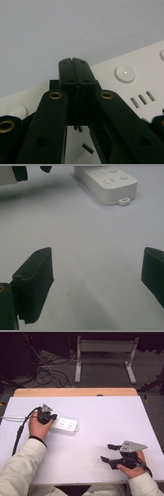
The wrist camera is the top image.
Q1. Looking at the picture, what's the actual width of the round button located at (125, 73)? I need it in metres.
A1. 0.016

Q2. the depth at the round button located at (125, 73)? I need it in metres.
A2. 0.116

